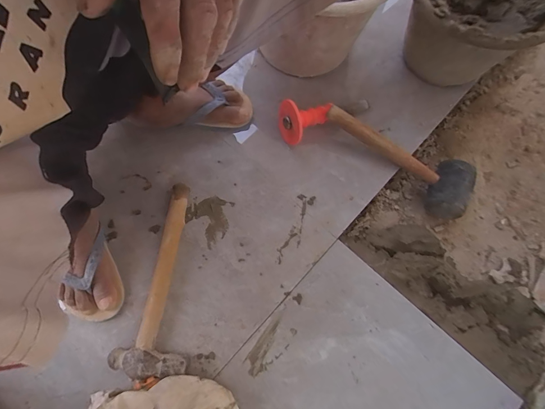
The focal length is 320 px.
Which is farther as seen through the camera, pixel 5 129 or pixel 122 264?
pixel 122 264

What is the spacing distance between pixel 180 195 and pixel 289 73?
1.069ft

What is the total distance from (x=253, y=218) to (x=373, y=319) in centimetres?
25.5

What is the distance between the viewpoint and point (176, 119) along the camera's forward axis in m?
0.562

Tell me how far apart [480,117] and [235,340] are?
64.0cm

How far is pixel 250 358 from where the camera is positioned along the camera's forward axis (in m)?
0.491

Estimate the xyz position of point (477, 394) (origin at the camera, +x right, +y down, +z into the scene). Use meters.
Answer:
(0.302, 0.281, 0.480)

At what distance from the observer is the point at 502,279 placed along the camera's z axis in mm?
570

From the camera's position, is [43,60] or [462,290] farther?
[462,290]

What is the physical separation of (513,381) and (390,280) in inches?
8.85

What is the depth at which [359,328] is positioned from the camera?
0.509m

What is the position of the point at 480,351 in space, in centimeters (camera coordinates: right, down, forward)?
(32.0, 22.7, 50.1)

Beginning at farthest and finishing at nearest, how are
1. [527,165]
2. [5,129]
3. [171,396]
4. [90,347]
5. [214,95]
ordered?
1. [527,165]
2. [214,95]
3. [90,347]
4. [171,396]
5. [5,129]

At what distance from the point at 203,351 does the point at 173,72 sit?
0.433 metres

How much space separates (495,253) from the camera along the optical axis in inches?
23.24

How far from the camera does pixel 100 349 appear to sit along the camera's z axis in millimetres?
489

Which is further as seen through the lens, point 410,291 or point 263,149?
point 263,149

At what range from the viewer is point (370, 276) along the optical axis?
1.746 ft

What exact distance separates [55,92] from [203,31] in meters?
0.107

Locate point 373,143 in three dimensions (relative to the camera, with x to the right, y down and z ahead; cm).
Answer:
(17.9, -10.8, 57.7)

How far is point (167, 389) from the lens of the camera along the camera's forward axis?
41.9 centimetres

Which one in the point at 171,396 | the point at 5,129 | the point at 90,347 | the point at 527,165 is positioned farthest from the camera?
the point at 527,165

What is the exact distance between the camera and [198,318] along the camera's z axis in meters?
0.508
